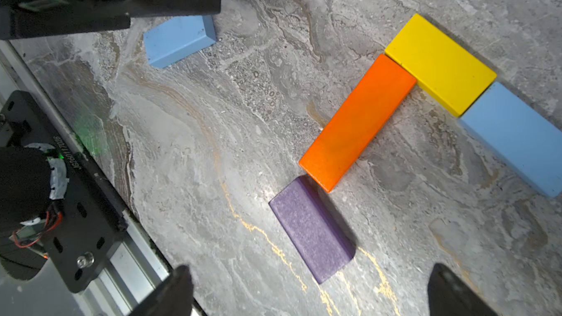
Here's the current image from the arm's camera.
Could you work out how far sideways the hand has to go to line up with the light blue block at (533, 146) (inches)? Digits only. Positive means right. +4.7
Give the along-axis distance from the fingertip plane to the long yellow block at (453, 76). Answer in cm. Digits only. 10.1
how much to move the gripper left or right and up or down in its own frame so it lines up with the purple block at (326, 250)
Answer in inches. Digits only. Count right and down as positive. +0.3, +2.4
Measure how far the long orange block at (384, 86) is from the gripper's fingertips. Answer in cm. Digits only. 12.2
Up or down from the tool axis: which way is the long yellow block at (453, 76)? up
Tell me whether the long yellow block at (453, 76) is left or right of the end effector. right
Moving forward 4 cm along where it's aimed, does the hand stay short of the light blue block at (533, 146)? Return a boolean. true
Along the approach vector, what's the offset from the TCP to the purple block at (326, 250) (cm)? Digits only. 6.5
